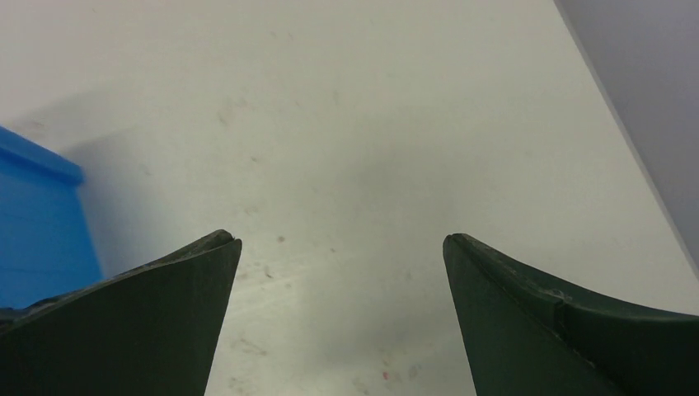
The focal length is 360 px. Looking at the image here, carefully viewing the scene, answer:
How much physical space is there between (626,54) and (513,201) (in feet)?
0.562

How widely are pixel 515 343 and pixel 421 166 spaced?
231 mm

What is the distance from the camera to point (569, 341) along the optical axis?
2.65 inches

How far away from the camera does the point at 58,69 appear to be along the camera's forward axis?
1.080 ft

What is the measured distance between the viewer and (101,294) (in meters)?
0.078

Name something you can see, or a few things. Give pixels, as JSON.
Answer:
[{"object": "bin", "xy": [33, 239]}]

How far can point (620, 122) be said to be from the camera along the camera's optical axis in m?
0.335

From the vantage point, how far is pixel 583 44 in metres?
0.357

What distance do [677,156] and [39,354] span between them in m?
0.406

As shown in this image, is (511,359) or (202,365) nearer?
(511,359)

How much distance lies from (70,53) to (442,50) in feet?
1.163

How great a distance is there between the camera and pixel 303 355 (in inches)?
10.66

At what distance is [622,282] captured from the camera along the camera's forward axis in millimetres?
294

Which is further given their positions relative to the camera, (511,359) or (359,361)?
(359,361)

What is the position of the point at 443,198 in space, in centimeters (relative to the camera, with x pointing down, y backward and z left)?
(0.1, -30.1, -8.2)

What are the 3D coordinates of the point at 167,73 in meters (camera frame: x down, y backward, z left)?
(-0.115, -0.331, 0.167)

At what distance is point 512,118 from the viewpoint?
328mm

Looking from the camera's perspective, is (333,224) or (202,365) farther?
(333,224)
